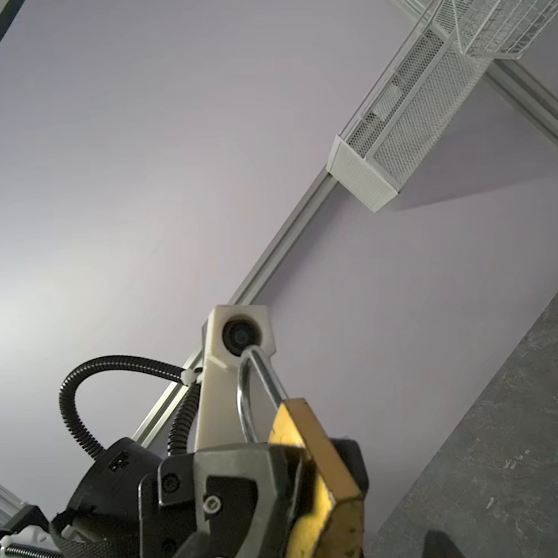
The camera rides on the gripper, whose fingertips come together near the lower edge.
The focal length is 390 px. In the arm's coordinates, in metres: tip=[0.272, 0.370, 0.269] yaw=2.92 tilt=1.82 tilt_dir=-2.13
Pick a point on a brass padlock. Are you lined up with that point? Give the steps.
Brass padlock: pixel (320, 519)
Spot straight below the gripper: below the picture
Gap right in the picture ≈ 0.002 m
Gap up in the picture ≈ 0.013 m
Picture right, in the arm's axes = (cos(yaw), sin(yaw)) = (cos(2.92), sin(2.92)) = (-0.976, 0.220)
Picture up, in the arm's axes = (-sin(yaw), cos(yaw)) = (-0.220, -0.976)
Move = gap right · picture right + gap up · picture up = 0.002 · (-0.976, 0.220) + 0.013 · (-0.220, -0.976) = (-0.005, -0.012) m
New position = tip + move = (0.272, 0.370) + (-0.005, -0.012) = (0.267, 0.358) m
Length of the move = √((-0.005)² + (-0.012)²) = 0.013 m
Lined up (within 0.02 m)? 0.013 < 0.02, so yes
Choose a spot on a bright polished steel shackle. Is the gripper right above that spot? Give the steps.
Bright polished steel shackle: pixel (243, 400)
Spot straight below the gripper: below the picture
Gap right in the picture ≈ -0.014 m
Gap up in the picture ≈ 0.114 m
Picture right, in the arm's axes = (cos(yaw), sin(yaw)) = (cos(2.92), sin(2.92)) = (-0.976, 0.220)
Picture up, in the arm's axes = (-sin(yaw), cos(yaw)) = (-0.220, -0.976)
Move = gap right · picture right + gap up · picture up = -0.014 · (-0.976, 0.220) + 0.114 · (-0.220, -0.976) = (-0.011, -0.114) m
New position = tip + move = (0.272, 0.370) + (-0.011, -0.114) = (0.261, 0.256) m
Length of the move = √((-0.011)² + (-0.114)²) = 0.115 m
Lined up (within 0.02 m)? 0.115 ≥ 0.02, so no
